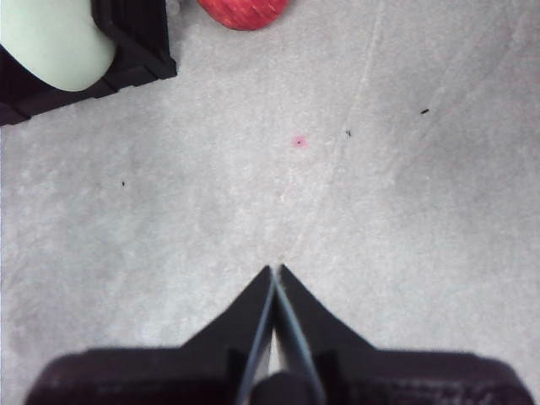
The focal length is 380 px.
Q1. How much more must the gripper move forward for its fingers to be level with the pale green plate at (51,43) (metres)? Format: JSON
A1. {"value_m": 0.136}

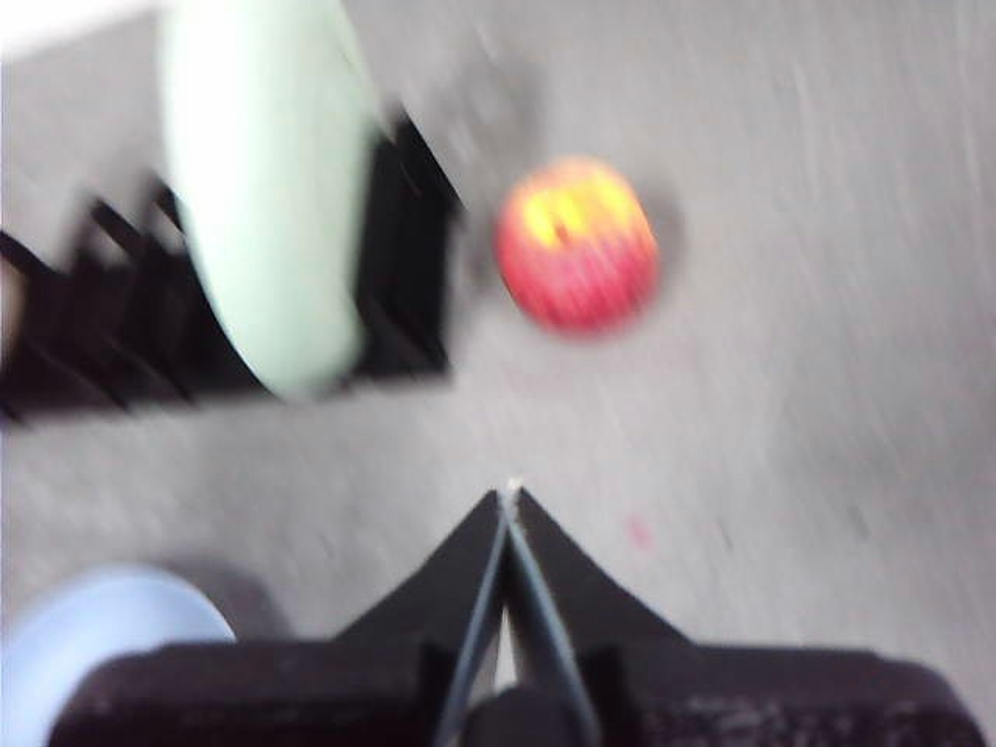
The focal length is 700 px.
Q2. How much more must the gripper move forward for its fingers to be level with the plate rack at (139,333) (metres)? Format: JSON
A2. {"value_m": 0.265}

